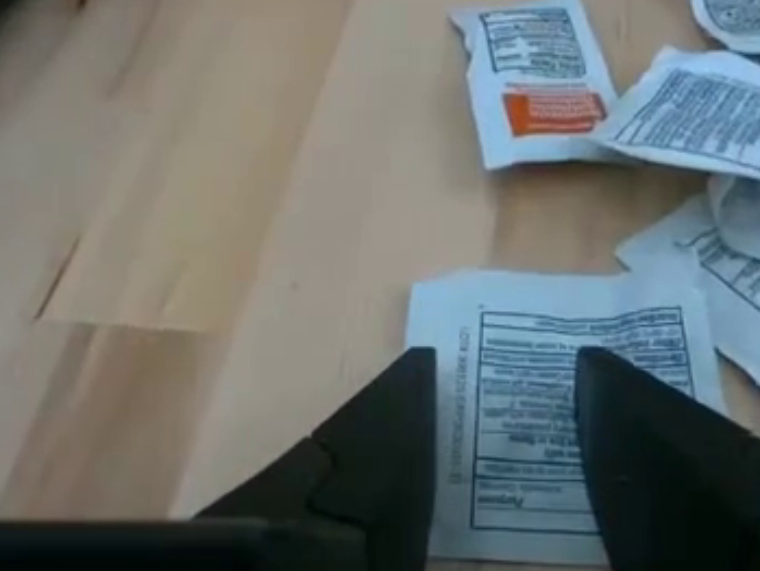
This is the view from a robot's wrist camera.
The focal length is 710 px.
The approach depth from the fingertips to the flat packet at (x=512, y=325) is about 12mm.
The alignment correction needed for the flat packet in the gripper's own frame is 1mm to the right and 4mm up.
